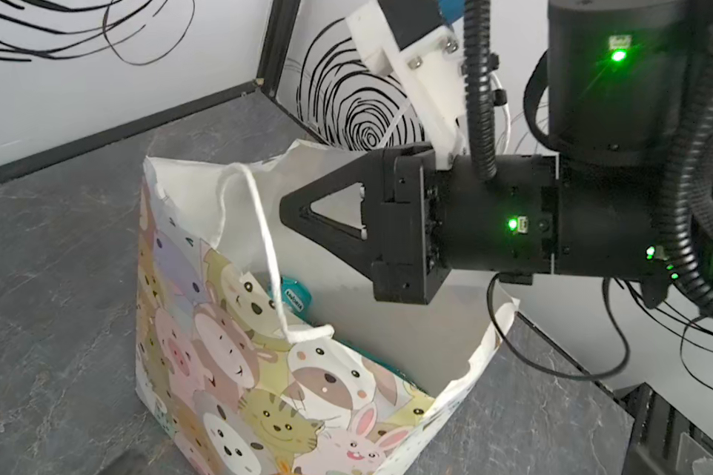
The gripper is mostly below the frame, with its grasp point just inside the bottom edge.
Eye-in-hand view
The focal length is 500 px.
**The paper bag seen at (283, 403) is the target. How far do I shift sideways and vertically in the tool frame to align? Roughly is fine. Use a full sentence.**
To line the gripper up with the paper bag seen at (283, 403) in its own frame, it should move 6 cm left and 13 cm down.

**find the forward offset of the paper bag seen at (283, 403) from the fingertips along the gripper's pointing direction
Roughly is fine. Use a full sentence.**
Along the tool axis, the paper bag sits beyond the tool tip by 13 cm.

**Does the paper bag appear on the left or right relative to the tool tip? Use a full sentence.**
Compared with the jaws, the paper bag is off to the left.

